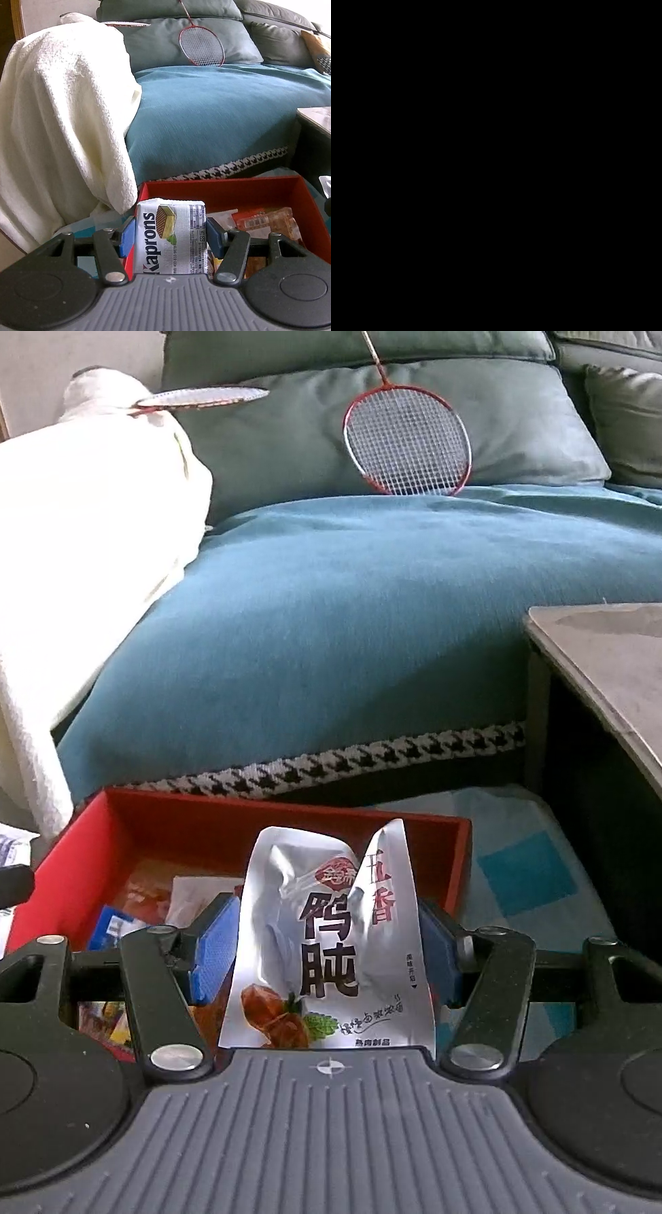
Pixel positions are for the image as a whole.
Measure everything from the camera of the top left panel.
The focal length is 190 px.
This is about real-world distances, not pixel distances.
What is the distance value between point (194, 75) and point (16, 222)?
0.641 m

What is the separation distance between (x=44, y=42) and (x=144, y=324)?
1.017 ft

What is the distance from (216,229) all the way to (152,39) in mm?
801

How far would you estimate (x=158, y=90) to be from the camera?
1.496 feet

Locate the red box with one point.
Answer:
[311,217]

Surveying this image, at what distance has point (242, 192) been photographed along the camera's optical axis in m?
0.306

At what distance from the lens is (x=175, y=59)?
2.283 ft

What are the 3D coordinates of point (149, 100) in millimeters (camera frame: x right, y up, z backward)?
(-36, 144, -400)

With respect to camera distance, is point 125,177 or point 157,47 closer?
point 125,177

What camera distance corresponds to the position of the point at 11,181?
26.3 centimetres

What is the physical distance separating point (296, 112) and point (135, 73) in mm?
585

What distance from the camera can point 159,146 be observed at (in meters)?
0.296

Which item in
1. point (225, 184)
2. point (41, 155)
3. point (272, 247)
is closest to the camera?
point (272, 247)

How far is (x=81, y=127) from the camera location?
0.238 m

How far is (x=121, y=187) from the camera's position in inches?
10.60

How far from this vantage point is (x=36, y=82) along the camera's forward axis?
17.6 cm

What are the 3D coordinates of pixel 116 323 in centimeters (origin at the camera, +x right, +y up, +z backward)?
(-1.4, -4.2, -3.6)

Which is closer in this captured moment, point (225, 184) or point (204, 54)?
point (225, 184)
